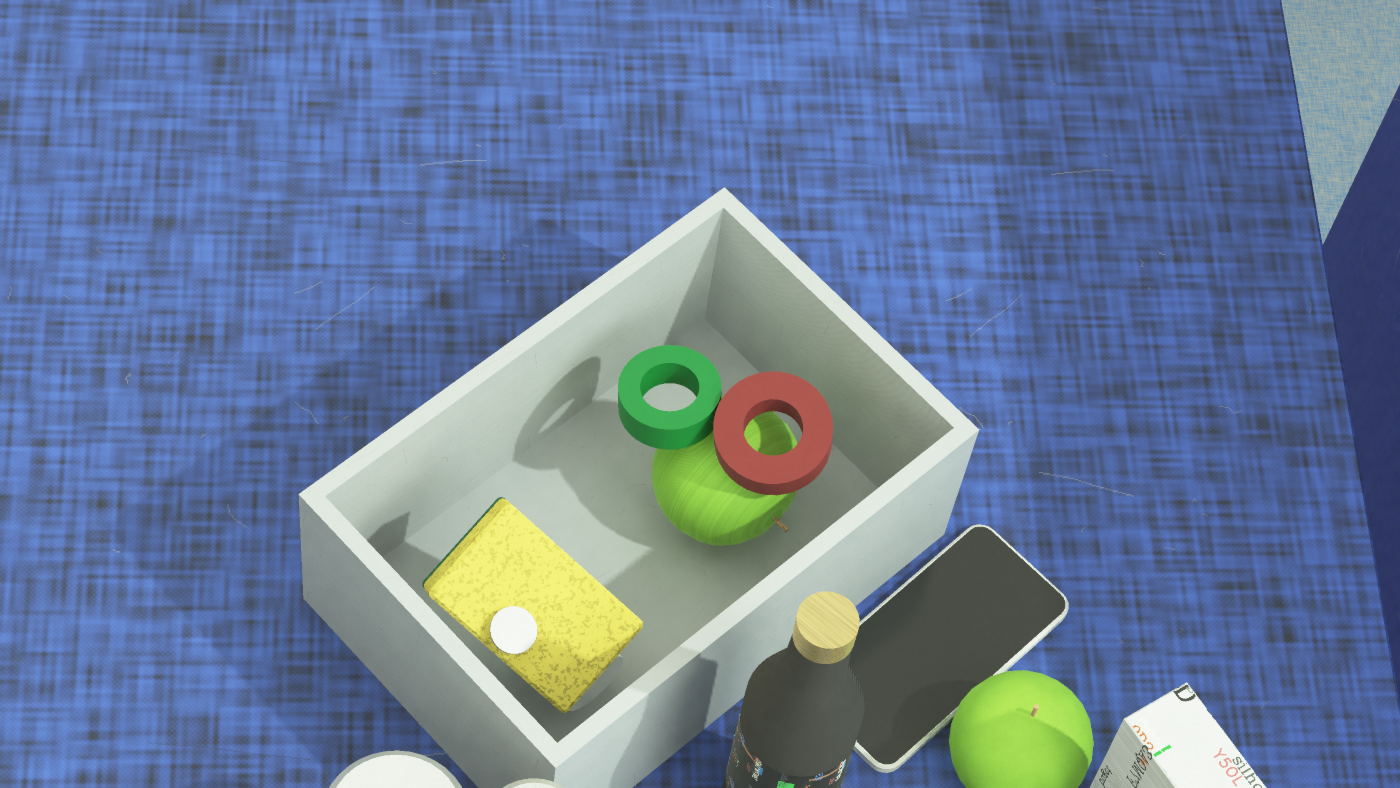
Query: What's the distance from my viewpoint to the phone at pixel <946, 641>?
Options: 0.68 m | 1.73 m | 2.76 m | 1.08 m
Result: 1.73 m
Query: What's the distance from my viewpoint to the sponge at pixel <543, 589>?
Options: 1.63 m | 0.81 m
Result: 1.63 m
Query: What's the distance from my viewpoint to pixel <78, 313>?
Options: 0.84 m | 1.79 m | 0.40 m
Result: 1.79 m
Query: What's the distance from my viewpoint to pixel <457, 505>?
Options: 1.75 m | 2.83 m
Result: 1.75 m
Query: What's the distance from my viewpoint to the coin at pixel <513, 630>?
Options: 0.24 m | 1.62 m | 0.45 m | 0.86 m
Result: 1.62 m
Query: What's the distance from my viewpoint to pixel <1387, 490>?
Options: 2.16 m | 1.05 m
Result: 2.16 m
